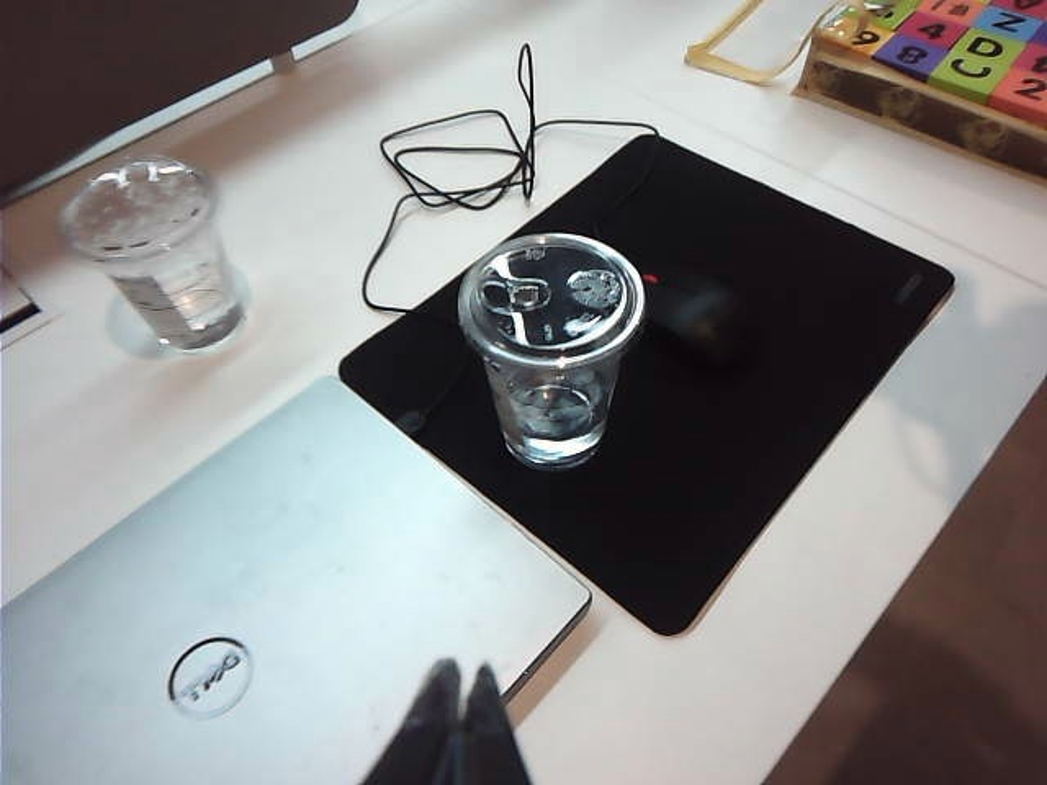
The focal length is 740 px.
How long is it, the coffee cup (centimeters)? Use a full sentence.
Based on the photo, the length of the coffee cup is estimated at 13.1 cm.
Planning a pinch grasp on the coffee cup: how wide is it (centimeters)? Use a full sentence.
To grasp the coffee cup, the gripper must open about 8.7 cm.
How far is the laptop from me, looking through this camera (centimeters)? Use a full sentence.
From where the picture was taken, the laptop is about 39.2 cm away.
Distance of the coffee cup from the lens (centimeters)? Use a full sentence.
The coffee cup has a depth from the camera of 35.9 cm.
